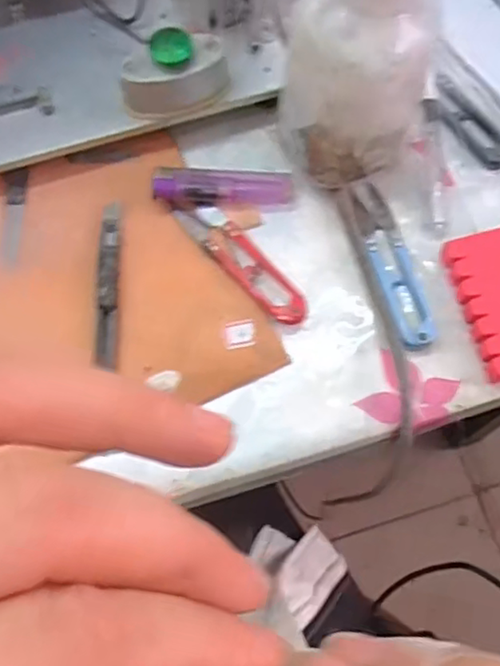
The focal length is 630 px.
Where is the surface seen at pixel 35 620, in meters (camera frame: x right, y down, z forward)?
(-0.028, 0.038, 0.080)

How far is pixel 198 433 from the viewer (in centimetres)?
11.4

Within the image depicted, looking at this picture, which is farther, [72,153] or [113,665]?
[72,153]

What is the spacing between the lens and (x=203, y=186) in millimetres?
351

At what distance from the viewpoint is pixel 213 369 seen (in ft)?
1.06

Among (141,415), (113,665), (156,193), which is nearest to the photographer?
(113,665)

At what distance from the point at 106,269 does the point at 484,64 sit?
0.26 m

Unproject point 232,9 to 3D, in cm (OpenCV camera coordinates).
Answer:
(-1.0, -18.2, 37.8)

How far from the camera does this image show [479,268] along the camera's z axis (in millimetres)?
332

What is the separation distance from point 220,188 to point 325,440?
149 millimetres

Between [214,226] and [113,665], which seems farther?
[214,226]

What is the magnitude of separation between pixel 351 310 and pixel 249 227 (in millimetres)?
73

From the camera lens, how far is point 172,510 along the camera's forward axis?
0.327 ft

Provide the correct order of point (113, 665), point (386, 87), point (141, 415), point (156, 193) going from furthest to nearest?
1. point (156, 193)
2. point (386, 87)
3. point (141, 415)
4. point (113, 665)

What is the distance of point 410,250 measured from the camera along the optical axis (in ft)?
1.15

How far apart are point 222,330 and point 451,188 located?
0.510 feet

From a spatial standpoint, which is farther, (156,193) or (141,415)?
(156,193)

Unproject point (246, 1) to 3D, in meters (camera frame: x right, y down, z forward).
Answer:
(-0.002, -0.186, 0.377)

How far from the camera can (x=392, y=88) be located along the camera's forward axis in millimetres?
302

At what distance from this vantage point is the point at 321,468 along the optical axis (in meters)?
0.95

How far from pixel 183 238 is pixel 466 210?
158mm

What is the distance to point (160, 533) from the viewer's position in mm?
96

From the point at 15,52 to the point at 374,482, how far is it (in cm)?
76.6
